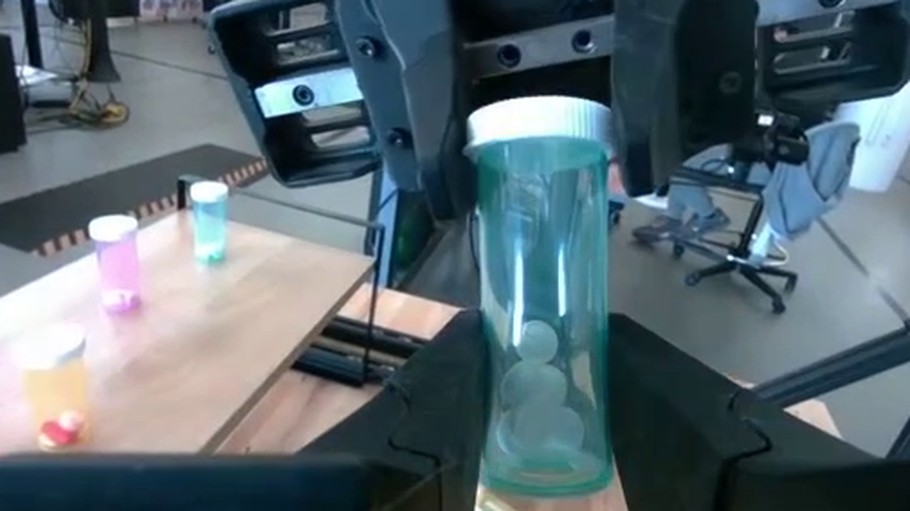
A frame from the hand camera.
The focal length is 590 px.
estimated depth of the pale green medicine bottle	4 in.
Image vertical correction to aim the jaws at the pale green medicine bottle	Up.
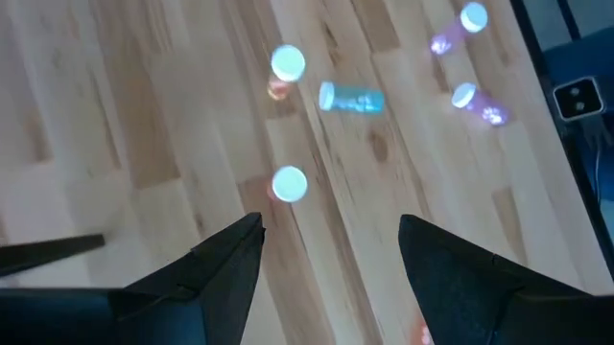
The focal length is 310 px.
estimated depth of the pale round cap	9 in.
